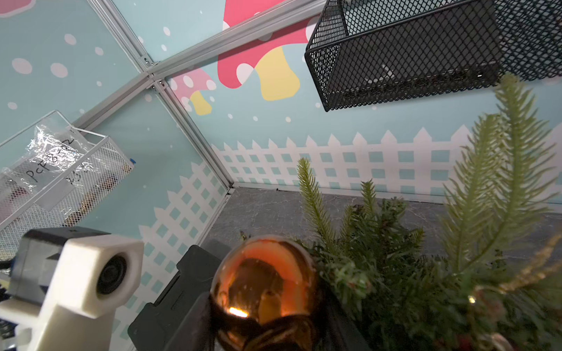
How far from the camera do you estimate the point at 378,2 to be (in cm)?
33.8

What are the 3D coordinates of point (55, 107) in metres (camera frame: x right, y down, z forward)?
(-0.498, -0.139, 0.492)

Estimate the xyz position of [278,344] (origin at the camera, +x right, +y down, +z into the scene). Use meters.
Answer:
(-0.001, 0.052, 0.075)

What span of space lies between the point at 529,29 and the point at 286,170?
0.572 meters

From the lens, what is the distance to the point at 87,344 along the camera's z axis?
119mm

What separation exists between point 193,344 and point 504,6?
0.926 ft

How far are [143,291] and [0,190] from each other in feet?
1.319

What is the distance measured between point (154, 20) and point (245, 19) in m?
0.258

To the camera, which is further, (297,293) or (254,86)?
(254,86)

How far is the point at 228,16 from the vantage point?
473mm

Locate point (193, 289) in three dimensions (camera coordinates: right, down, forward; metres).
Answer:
(-0.207, 0.249, 0.533)

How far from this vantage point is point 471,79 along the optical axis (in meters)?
0.230

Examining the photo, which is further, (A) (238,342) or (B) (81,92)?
(B) (81,92)

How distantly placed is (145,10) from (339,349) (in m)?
0.714

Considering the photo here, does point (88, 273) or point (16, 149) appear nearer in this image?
point (88, 273)

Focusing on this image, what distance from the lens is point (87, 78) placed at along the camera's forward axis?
54.2 centimetres

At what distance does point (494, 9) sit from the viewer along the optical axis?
0.190 meters

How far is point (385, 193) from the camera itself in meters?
0.618

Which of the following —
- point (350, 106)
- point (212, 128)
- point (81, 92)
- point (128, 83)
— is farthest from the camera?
point (212, 128)

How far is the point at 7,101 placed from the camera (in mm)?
433

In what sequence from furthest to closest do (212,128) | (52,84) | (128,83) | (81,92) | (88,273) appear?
(212,128), (128,83), (81,92), (52,84), (88,273)

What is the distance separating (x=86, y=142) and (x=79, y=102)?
0.146 metres

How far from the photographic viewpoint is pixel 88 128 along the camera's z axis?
20.65 inches
